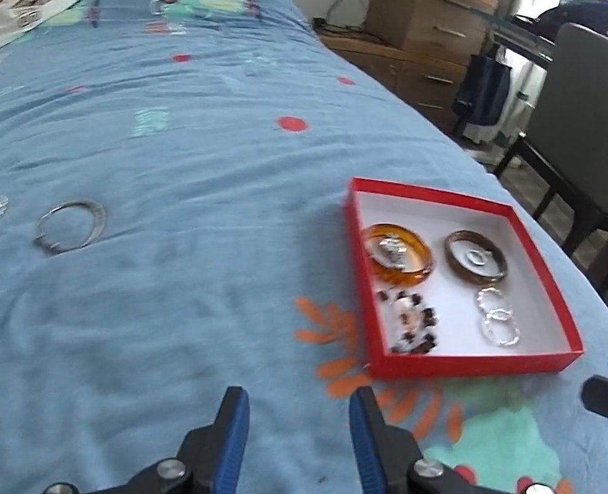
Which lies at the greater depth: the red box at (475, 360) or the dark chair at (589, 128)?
The dark chair.
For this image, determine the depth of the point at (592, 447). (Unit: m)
0.226 m.
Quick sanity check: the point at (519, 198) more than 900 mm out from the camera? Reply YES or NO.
YES.
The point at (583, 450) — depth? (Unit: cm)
22.4 cm.
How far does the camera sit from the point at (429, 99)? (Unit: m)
1.777 m.
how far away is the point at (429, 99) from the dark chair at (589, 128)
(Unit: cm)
108.7 cm.
